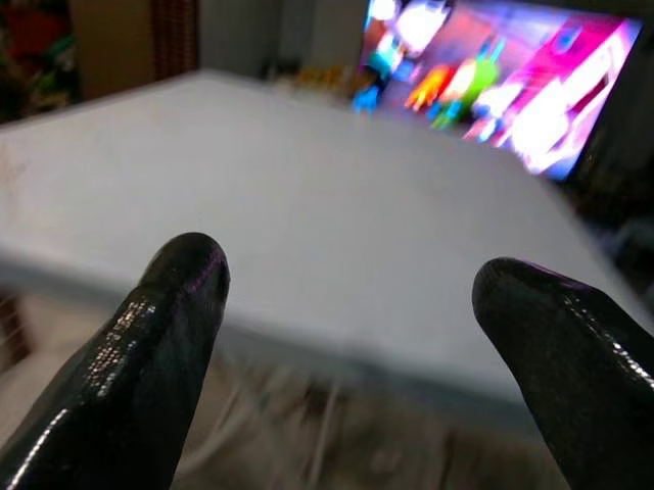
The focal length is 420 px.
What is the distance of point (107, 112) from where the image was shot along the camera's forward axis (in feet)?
2.582

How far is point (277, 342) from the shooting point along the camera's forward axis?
1.091 ft

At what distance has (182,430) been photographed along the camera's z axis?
75 mm

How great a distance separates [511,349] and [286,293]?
0.279 meters

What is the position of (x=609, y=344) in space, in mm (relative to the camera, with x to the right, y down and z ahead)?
(44, 16, 65)

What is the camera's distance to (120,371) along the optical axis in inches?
2.28

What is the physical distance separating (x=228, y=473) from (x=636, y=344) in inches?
39.80

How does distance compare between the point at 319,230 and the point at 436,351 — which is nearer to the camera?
the point at 436,351

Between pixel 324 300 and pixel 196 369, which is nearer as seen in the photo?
pixel 196 369

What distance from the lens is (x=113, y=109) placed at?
0.802m

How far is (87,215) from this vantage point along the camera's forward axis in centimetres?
43.3

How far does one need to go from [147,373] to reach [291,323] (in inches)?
10.62

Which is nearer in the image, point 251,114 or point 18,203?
point 18,203

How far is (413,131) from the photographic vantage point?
0.903 meters

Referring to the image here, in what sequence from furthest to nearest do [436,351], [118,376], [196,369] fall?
[436,351], [196,369], [118,376]

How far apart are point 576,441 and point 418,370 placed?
25.2cm

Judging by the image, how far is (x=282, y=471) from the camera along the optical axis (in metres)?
0.755

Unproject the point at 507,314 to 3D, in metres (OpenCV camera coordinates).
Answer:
(0.039, 0.016, 0.091)

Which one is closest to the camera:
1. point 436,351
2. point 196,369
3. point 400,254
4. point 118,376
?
point 118,376

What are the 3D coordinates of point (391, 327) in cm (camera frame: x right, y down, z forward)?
(5.0, 6.9, 33.6)

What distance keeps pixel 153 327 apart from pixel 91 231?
15.93 inches

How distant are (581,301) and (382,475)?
40.65 inches

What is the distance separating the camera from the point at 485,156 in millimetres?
856
